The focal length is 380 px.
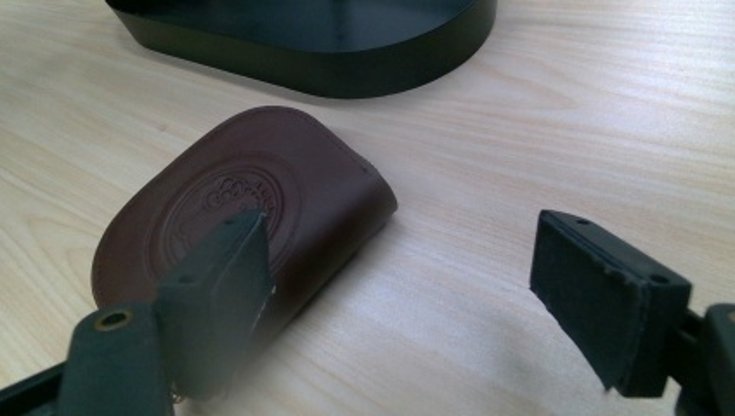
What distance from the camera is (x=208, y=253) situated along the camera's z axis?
7.3 centimetres

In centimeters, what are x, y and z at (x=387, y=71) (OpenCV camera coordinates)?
(1.0, -6.8, 19.0)

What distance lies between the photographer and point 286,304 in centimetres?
13.2

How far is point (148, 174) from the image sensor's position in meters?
0.201

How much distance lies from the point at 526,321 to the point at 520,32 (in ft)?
0.538

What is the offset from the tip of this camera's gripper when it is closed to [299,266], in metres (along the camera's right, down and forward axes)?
(-0.032, 0.014, 0.019)

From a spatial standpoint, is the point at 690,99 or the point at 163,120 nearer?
the point at 690,99

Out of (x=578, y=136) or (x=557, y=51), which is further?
(x=557, y=51)

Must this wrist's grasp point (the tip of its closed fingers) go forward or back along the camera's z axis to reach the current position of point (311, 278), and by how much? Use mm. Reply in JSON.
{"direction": "forward", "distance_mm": 22}

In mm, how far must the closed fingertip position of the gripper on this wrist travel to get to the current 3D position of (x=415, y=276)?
40

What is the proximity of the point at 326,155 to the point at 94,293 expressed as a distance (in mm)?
98

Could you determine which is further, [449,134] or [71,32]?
[71,32]

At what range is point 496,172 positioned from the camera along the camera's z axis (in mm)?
165

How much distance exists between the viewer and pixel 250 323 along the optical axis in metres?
0.081

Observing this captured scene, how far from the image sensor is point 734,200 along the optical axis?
14.0cm

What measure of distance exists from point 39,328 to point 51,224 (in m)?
0.059

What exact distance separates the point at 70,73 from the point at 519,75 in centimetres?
30.8

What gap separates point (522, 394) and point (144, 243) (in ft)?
0.468

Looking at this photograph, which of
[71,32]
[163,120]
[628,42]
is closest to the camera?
[628,42]

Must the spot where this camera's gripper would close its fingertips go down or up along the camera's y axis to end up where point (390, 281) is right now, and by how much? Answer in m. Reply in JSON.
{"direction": "down", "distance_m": 0.022}

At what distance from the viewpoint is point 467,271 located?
0.144 meters

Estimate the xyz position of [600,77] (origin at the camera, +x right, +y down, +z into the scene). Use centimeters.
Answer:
(11.5, -6.4, 18.4)

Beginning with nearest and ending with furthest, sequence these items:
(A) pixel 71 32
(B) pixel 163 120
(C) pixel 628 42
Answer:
(C) pixel 628 42
(B) pixel 163 120
(A) pixel 71 32

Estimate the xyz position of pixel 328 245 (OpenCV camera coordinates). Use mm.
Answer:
(-14, 14, 135)

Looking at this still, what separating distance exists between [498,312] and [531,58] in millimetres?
140

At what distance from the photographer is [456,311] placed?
136 mm

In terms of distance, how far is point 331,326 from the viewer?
141 mm
